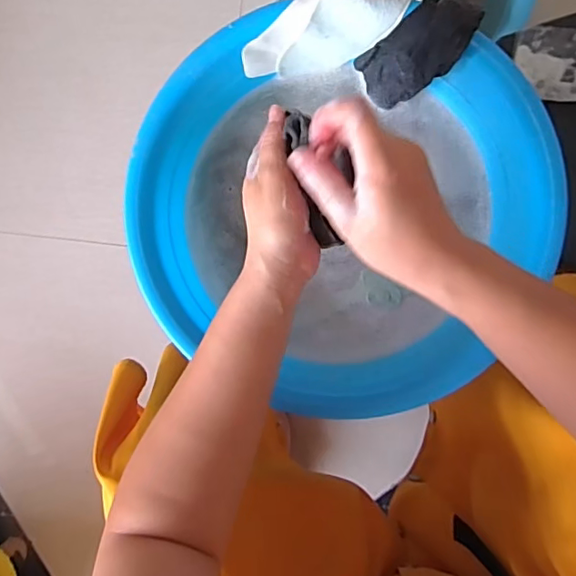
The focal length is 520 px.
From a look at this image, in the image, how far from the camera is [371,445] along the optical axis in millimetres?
871

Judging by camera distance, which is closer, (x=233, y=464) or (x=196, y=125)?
(x=233, y=464)

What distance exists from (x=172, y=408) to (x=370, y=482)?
57.5 cm

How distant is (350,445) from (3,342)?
0.631 m

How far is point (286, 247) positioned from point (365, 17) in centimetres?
23.8

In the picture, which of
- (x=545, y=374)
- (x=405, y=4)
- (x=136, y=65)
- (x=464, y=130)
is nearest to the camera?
(x=545, y=374)

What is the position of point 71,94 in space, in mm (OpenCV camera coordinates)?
(-391, -349, 877)

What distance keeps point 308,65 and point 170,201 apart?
19.4 centimetres

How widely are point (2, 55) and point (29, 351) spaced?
1.843ft

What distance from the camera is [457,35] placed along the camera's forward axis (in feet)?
1.408

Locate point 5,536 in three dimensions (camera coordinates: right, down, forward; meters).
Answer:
(-0.497, 0.433, 0.895)

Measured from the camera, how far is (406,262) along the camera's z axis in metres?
0.335

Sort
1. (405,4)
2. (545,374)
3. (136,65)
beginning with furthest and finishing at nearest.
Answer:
(136,65)
(405,4)
(545,374)

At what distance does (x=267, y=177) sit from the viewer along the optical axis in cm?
35.3

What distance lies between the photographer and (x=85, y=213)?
0.898 metres

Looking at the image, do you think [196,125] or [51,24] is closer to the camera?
[196,125]

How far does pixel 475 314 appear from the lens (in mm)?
340

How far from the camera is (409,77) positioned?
476mm

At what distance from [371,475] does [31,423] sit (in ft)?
1.938

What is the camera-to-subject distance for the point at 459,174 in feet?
1.662

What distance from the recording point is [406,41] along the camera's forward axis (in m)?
0.460

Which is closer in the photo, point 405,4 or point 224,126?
point 405,4

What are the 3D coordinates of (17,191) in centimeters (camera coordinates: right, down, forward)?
(-51.7, -18.4, 92.9)
